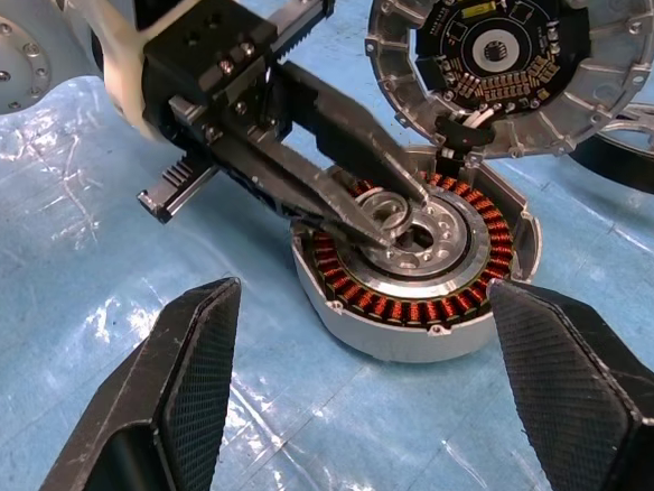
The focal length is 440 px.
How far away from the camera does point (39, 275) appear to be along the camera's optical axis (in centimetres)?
20.7

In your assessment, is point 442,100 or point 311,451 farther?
point 442,100

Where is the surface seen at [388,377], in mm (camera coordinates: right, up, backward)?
(23, -49, -166)

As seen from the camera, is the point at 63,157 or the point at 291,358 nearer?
the point at 291,358

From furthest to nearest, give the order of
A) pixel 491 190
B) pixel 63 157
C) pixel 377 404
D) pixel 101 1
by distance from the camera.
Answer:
1. pixel 63 157
2. pixel 491 190
3. pixel 377 404
4. pixel 101 1

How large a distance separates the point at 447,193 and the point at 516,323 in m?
0.098

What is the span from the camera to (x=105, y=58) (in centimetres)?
14.8

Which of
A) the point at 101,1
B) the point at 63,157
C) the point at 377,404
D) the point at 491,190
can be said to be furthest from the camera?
the point at 63,157

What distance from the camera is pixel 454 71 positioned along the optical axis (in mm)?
166

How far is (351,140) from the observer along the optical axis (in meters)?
0.164

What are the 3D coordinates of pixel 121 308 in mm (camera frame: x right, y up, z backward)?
(-90, -28, -191)

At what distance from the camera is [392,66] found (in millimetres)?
171

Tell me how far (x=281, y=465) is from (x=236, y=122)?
0.119m

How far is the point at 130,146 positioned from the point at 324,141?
15.1 centimetres

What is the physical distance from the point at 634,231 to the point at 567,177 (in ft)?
0.131

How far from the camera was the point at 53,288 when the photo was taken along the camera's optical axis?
20.1cm

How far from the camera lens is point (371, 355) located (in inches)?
6.74

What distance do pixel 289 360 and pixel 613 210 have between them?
0.544 feet

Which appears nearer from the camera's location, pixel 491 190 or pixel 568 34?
pixel 568 34

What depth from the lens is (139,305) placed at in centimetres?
19.2

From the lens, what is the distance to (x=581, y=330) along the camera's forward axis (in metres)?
0.075

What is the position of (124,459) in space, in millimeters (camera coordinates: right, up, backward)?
(-26, -28, -56)
